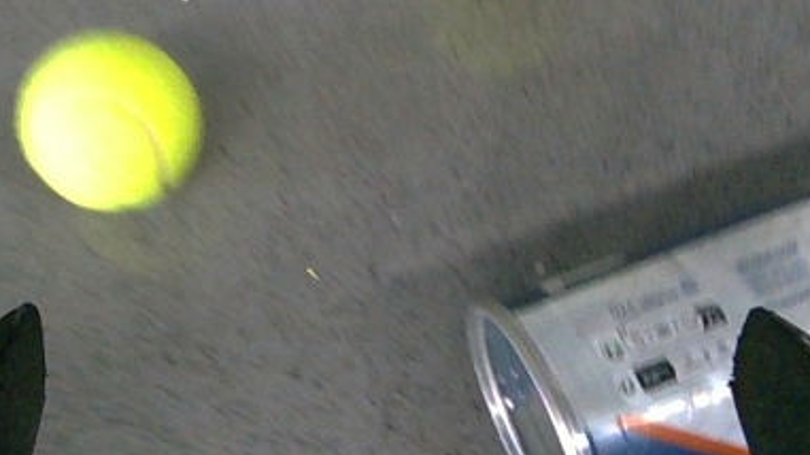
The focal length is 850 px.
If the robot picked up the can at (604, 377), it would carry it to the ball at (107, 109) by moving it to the left in the frame.
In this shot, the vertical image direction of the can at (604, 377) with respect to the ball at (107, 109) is down.
